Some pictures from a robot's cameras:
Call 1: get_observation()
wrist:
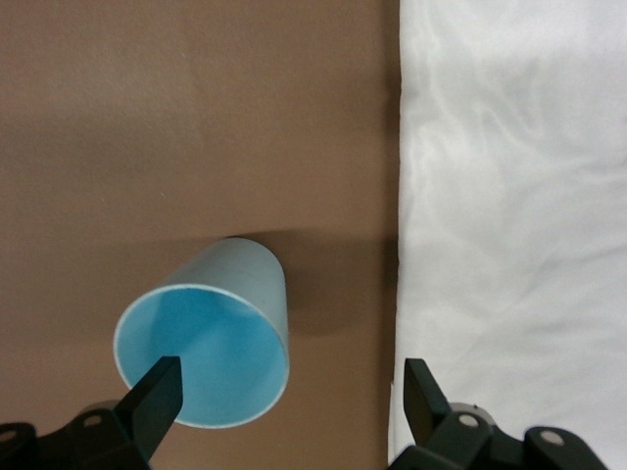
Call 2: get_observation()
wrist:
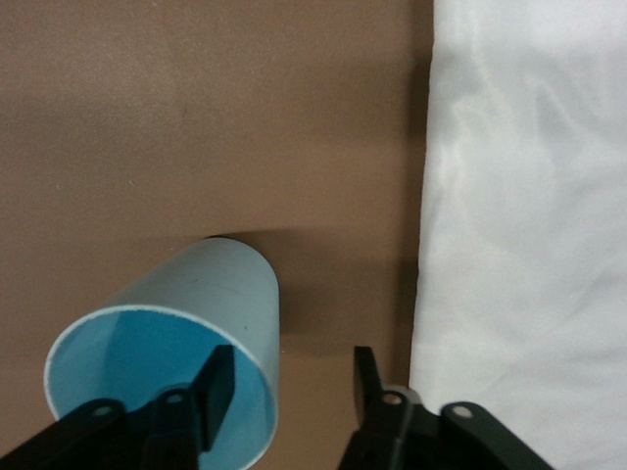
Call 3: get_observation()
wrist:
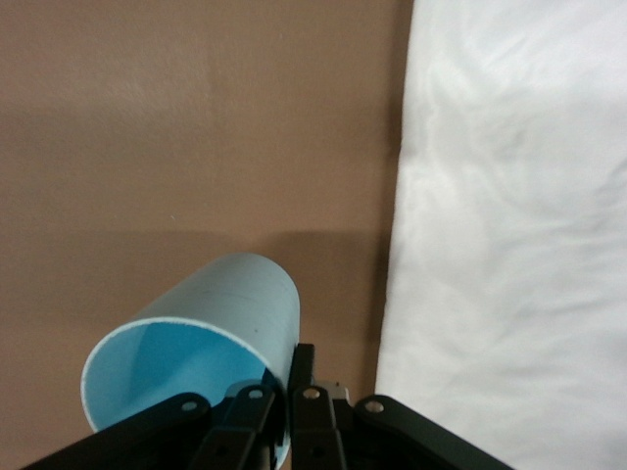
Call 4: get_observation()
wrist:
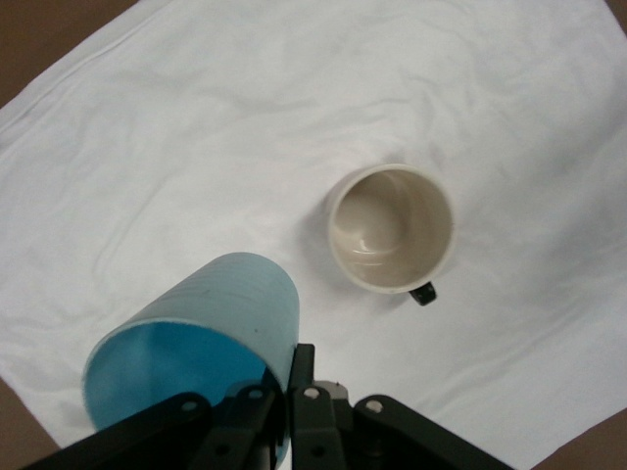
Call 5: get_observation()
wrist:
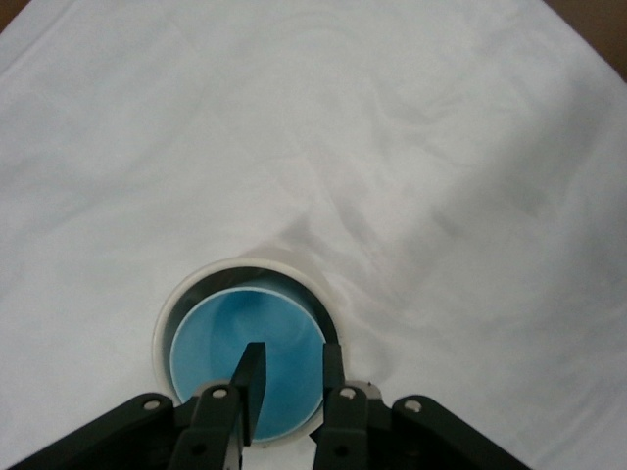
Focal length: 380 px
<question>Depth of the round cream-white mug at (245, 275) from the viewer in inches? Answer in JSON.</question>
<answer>{"answer_in": 7.4}</answer>
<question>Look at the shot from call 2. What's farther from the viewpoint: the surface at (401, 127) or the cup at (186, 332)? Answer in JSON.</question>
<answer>{"answer": "cup at (186, 332)"}</answer>
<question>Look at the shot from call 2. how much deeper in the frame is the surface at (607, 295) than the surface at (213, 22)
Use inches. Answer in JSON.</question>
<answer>{"answer_in": 1.2}</answer>
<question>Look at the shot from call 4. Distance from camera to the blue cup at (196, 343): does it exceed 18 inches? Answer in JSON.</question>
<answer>{"answer": false}</answer>
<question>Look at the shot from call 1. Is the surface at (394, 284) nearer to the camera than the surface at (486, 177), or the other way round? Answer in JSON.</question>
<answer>{"answer": "surface at (486, 177)"}</answer>
